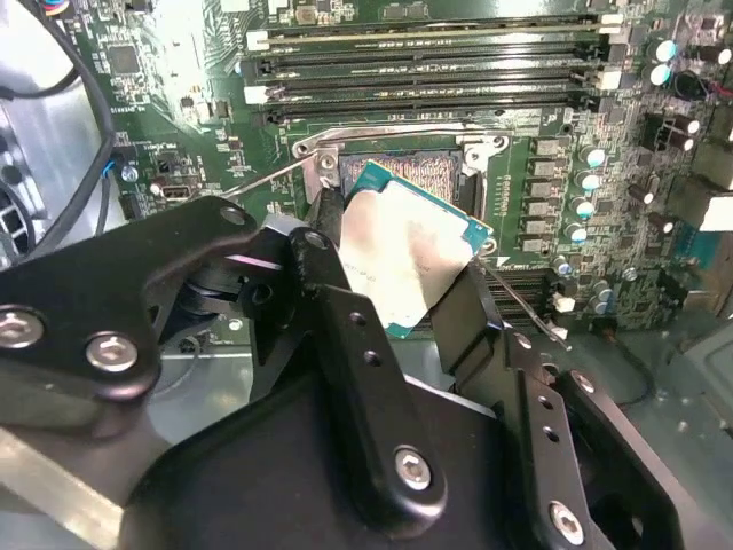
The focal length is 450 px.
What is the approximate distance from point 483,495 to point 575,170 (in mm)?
194

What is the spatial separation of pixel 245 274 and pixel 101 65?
0.162m

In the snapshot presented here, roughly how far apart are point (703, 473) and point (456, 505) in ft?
0.615

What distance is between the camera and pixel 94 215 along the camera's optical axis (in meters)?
0.253

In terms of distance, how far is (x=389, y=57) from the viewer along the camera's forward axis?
197 millimetres

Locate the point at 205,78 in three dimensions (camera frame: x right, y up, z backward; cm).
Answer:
(-7.2, 8.8, -20.3)

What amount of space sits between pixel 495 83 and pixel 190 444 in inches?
7.70

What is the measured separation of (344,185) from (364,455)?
0.177m

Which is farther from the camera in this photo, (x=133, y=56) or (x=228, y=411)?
(x=228, y=411)

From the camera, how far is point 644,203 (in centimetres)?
22.5

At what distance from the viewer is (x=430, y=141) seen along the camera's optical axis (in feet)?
0.709

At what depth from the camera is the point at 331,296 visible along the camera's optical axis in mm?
90

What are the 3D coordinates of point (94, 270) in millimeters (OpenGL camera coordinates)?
(-43, 0, -72)

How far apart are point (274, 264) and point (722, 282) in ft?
0.779

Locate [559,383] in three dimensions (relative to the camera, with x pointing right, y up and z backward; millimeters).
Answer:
(49, -28, -113)

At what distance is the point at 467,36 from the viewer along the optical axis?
193 mm

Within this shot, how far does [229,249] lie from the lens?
0.098m

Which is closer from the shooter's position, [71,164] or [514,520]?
[514,520]

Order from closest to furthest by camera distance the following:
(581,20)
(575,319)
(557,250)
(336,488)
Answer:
(336,488) < (581,20) < (557,250) < (575,319)

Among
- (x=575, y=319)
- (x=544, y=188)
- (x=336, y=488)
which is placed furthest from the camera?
(x=575, y=319)

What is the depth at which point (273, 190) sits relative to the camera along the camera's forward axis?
0.756 ft

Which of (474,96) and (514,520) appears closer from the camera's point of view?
(514,520)

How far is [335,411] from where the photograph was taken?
0.072m
